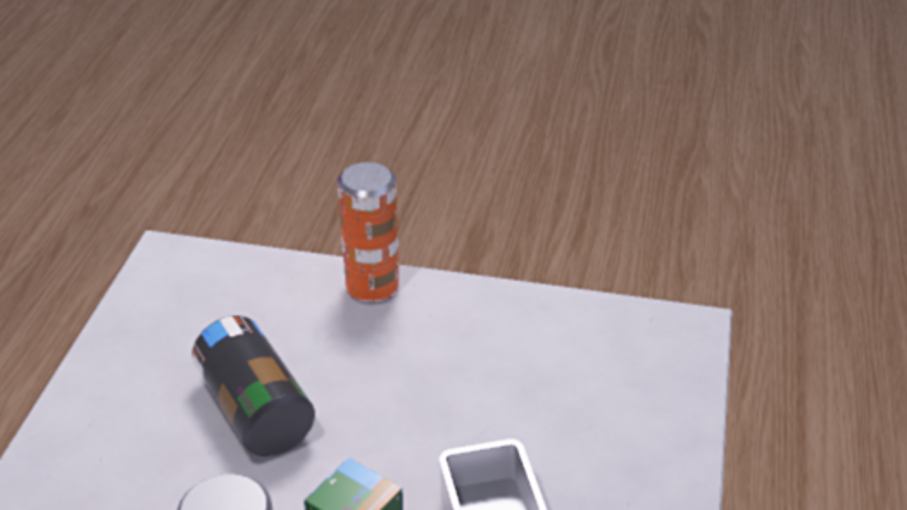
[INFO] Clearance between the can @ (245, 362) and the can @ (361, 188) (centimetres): 11.2
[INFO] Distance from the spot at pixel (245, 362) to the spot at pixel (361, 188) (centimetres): 19.3
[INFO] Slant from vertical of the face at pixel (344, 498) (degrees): 90
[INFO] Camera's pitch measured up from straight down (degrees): 51
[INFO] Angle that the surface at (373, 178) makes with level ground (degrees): 0
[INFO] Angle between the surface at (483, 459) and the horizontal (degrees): 90
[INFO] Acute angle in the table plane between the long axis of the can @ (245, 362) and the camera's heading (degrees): 31
